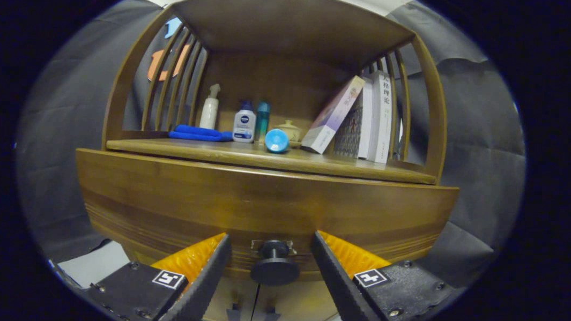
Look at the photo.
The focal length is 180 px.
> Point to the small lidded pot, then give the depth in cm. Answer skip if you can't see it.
[290, 130], 44.3 cm
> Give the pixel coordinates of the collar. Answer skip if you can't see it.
skip
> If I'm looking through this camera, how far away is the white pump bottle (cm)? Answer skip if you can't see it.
The depth is 45.0 cm.
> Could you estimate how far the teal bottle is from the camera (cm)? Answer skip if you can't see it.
The depth is 49.3 cm.
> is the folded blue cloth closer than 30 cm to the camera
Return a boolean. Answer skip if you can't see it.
false
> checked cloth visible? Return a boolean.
false
